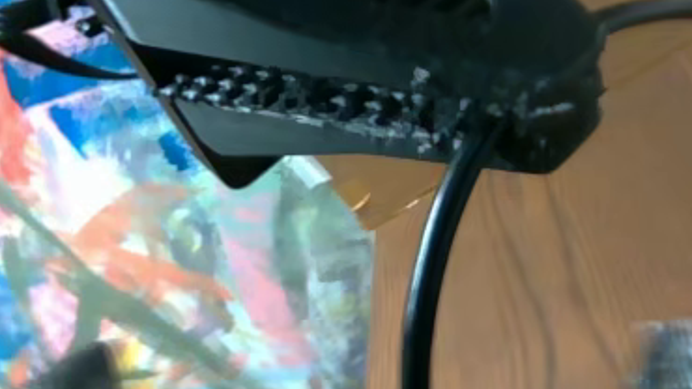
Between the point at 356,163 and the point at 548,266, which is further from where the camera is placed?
the point at 356,163

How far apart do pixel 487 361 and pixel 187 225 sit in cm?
55.3

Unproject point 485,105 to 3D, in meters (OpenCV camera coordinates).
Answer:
(0.019, -0.012, 0.080)

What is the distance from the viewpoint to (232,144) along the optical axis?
4.66 inches

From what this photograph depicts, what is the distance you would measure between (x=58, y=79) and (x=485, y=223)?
1.990ft

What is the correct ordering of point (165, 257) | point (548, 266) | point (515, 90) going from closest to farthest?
1. point (515, 90)
2. point (548, 266)
3. point (165, 257)

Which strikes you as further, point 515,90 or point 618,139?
point 618,139

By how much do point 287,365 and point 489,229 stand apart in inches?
21.88

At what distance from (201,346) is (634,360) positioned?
2.678 ft

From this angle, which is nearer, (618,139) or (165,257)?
(618,139)

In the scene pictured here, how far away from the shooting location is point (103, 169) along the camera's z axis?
3.009 ft

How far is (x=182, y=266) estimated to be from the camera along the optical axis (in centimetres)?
100.9

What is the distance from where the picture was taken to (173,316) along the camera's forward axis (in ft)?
3.524

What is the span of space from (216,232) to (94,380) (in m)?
0.888

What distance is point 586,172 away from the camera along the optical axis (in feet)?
2.199

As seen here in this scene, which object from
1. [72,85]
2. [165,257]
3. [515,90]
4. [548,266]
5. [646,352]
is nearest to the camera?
[515,90]

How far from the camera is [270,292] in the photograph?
3.354 feet

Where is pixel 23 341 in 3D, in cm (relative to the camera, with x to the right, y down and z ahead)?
(-59.3, 27.0, 113.9)

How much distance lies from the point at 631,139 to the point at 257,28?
663 millimetres

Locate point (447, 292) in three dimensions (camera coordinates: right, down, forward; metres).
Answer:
(0.116, 0.110, 0.685)

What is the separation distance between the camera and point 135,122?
867mm

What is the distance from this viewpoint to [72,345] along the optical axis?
113.3cm

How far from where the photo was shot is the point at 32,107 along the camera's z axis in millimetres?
869
